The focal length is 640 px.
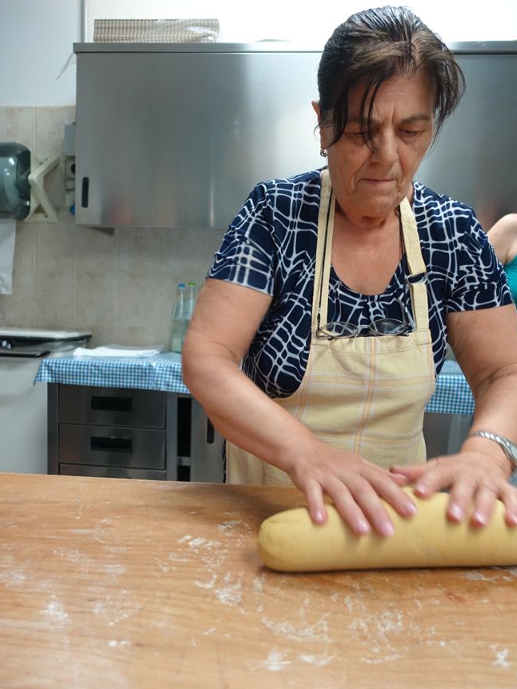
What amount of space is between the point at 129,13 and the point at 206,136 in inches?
34.7

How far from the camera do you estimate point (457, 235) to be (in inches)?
41.2

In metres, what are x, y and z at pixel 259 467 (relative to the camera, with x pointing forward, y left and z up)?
(1.13, 0.00, -0.22)

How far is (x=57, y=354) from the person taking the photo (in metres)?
2.69

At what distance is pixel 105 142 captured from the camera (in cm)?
269

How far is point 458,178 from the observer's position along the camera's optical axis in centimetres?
260

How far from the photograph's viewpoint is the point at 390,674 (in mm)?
527

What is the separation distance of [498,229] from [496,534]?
1362 millimetres

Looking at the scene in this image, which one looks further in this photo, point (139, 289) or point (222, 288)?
point (139, 289)

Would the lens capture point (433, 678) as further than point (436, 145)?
No

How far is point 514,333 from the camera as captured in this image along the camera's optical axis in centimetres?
102

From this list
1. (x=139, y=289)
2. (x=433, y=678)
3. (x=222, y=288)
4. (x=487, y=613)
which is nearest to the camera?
(x=433, y=678)

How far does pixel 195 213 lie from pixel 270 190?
67.2 inches

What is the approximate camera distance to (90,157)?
2704mm

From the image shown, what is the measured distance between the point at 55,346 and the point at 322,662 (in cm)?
235

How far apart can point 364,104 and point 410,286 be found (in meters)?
0.31

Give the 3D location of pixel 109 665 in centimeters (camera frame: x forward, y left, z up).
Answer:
(53, 12, -27)

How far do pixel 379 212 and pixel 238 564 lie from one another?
57 centimetres

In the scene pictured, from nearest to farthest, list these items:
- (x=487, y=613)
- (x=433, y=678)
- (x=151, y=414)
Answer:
(x=433, y=678) < (x=487, y=613) < (x=151, y=414)

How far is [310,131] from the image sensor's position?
2.64 m

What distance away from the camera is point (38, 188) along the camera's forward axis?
3.00 metres

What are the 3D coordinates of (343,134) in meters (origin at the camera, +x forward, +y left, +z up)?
(0.91, -0.12, 0.30)

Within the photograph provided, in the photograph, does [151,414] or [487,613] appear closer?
[487,613]
